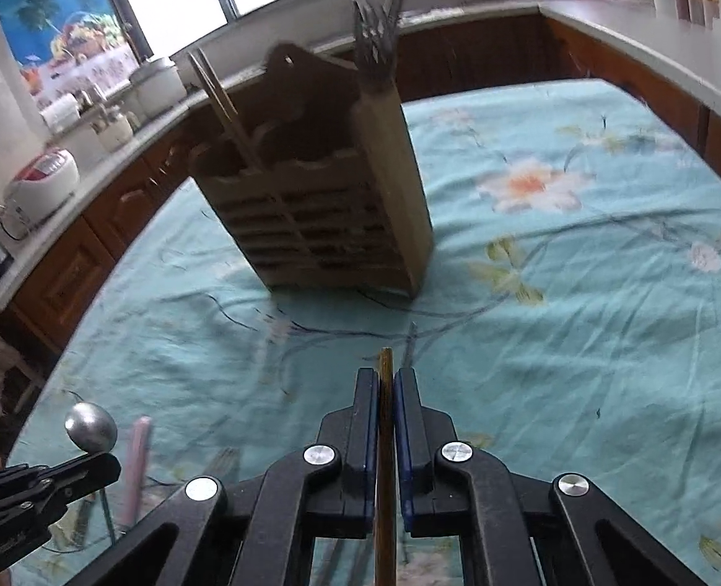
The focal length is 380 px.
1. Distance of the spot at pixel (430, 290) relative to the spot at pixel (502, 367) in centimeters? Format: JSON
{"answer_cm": 7.6}
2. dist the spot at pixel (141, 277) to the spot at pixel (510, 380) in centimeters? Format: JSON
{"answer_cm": 41.0}
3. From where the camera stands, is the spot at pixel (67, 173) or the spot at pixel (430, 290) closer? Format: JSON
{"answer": "spot at pixel (430, 290)"}
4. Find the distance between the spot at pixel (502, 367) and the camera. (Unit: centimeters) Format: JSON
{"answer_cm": 19.4}
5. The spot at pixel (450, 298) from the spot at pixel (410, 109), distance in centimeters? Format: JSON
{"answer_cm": 34.8}
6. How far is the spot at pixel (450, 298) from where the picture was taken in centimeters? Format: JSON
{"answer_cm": 23.9}
